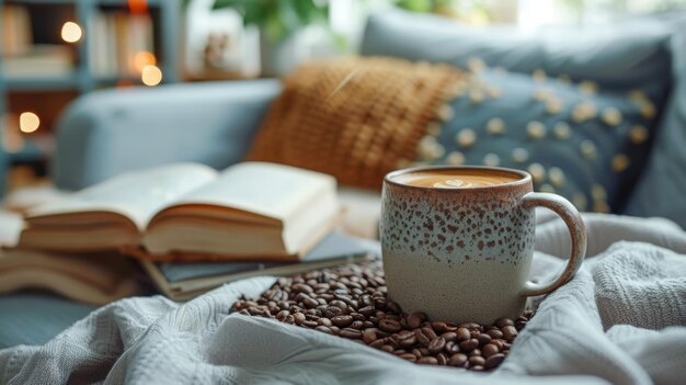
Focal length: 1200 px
1. i need the depth for the blue-gray sofa cushion at <563, 64>
(A) 1.94 m
(B) 0.99 m
(A) 1.94 m
